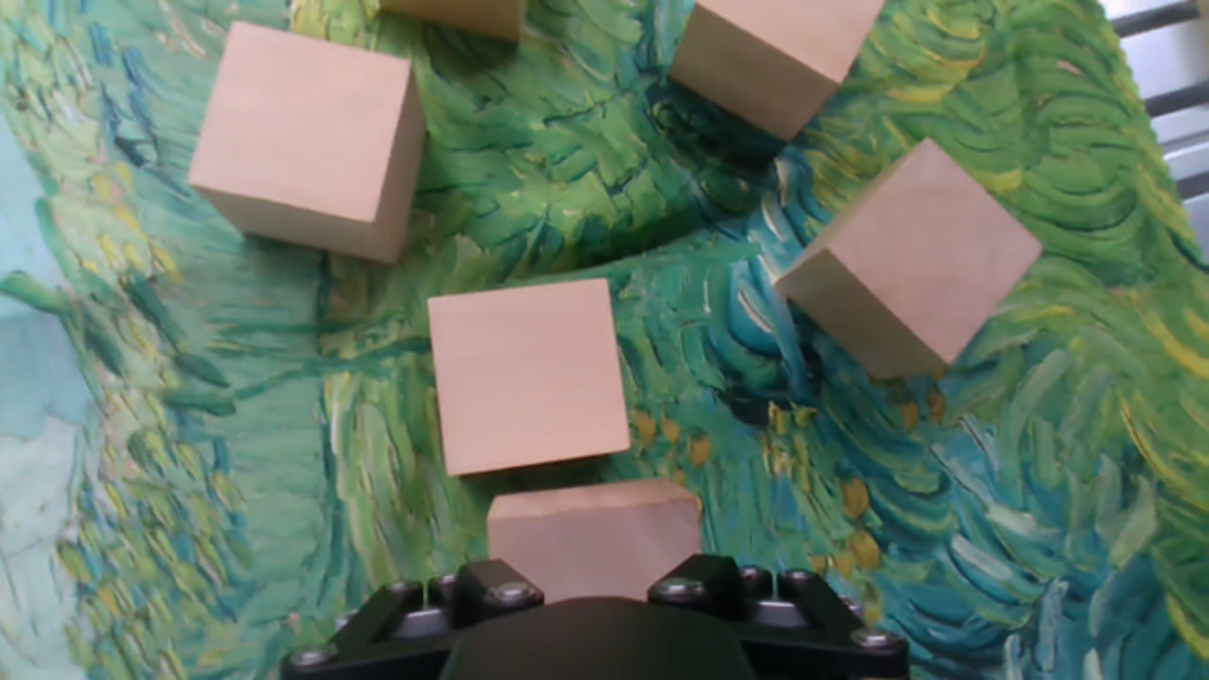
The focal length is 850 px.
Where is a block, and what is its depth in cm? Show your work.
Position in the image: (913, 265)
Endpoints: (842, 345), (984, 190)
Apparent size = √((984 - 842)² + (345 - 190)²) = 210 px
Actual size ≈ 7.8 cm
Distance from the camera = focal length × actual size / apparent size = 850 × 7.8 / 210 = 31.6 cm
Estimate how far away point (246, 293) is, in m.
0.33
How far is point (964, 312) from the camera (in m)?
0.30
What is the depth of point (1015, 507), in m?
0.35
